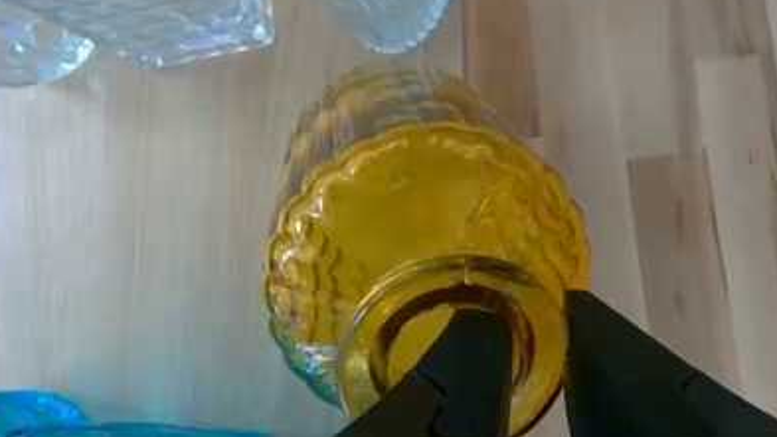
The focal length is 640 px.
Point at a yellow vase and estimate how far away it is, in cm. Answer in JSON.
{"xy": [430, 226], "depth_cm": 10.6}
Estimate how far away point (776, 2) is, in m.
0.354
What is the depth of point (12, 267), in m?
0.233
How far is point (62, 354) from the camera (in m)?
0.227
